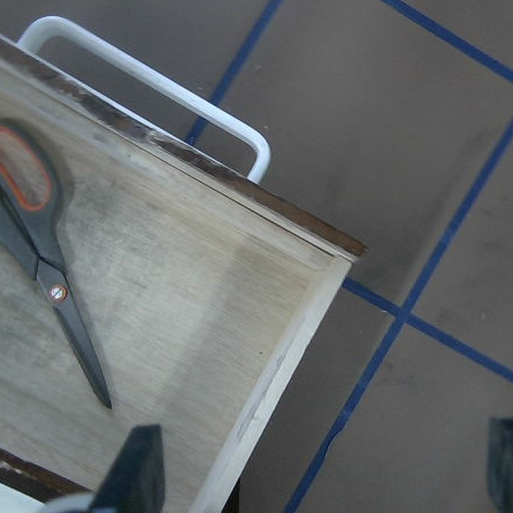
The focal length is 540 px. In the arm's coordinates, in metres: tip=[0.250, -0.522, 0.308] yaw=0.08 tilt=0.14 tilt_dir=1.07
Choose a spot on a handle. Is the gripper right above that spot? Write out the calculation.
Handle: pixel (45, 29)
Going straight down, the gripper lands at: (283, 337)
Offset right in the image ≈ -0.136 m
Offset up in the image ≈ 0.189 m
Image right, in the arm's axes = (cos(yaw), sin(yaw)) = (cos(0.08), sin(0.08)) = (0.997, 0.080)
Image up, in the arm's axes = (-sin(yaw), cos(yaw)) = (-0.080, 0.997)
Move = offset right * image right + offset up * image up = -0.136 * (0.997, 0.080) + 0.189 * (-0.080, 0.997) = (-0.151, 0.178) m
New position = tip + move = (0.250, -0.522) + (-0.151, 0.178) = (0.099, -0.344) m
Length of the move = sqrt((-0.151)^2 + 0.178^2) = 0.233 m
Lined up (within 0.02 m)? 0.233 >= 0.02, so no
